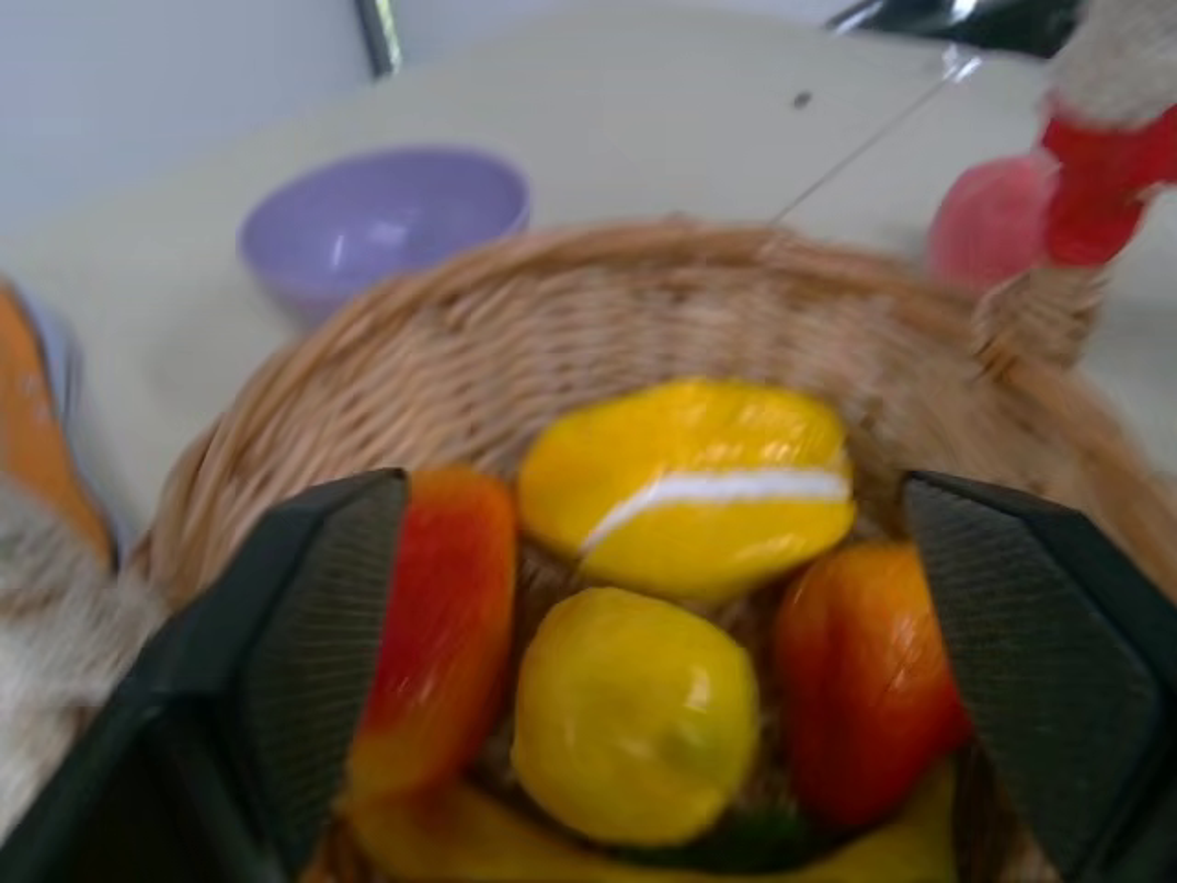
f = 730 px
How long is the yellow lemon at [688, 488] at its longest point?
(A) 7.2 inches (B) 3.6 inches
(B) 3.6 inches
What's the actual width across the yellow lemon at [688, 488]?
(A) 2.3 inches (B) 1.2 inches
(A) 2.3 inches
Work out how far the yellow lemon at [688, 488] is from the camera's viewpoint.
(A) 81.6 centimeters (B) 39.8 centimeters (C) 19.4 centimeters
(C) 19.4 centimeters
